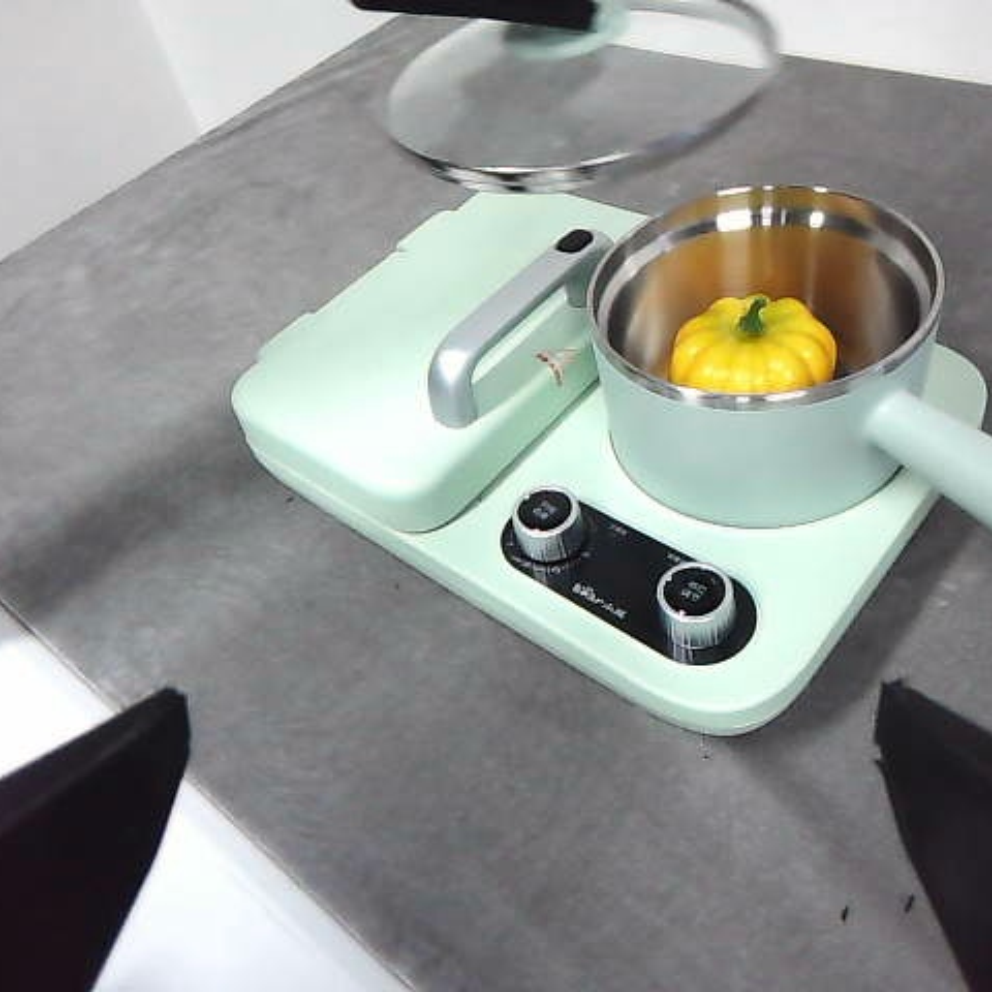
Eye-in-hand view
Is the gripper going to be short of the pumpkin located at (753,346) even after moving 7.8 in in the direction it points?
yes
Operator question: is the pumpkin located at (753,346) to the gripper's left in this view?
no
